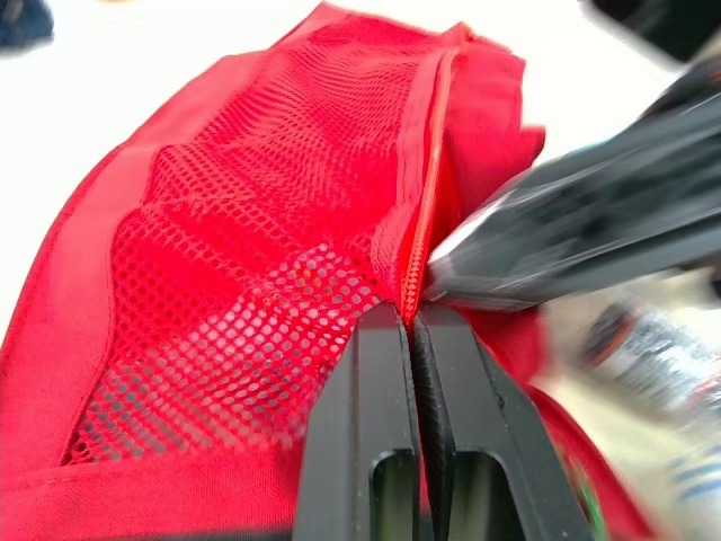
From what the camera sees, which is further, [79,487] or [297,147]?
[297,147]

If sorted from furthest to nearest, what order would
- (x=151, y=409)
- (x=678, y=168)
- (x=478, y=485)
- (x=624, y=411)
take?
(x=624, y=411) > (x=151, y=409) > (x=678, y=168) > (x=478, y=485)

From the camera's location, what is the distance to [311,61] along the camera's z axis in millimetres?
209

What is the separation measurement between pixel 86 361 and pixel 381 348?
9.2cm

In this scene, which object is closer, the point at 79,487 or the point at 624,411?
the point at 79,487

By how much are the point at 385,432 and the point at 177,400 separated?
0.069 meters

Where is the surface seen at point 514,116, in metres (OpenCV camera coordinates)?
(0.054, -0.055, 0.155)

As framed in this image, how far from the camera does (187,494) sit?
3.74 inches

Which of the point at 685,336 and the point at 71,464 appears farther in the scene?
the point at 685,336

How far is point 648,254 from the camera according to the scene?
0.088 m

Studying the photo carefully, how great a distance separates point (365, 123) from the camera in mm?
155

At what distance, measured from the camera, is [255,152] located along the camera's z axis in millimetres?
162

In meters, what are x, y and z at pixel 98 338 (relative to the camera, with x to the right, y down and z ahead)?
(-0.073, 0.019, 0.121)

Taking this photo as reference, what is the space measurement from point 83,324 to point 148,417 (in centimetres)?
4.1

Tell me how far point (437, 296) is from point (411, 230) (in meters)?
0.016

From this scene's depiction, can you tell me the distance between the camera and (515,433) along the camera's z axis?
6.1 cm

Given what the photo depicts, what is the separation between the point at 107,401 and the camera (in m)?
0.110

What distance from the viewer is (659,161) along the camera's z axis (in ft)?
0.285

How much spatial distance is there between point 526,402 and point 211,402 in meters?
0.075

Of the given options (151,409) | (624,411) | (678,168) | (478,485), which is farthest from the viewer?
(624,411)

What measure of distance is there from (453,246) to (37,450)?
0.368 feet

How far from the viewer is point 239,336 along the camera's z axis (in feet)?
0.382

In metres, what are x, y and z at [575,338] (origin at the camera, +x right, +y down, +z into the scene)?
(0.084, 0.027, 0.173)
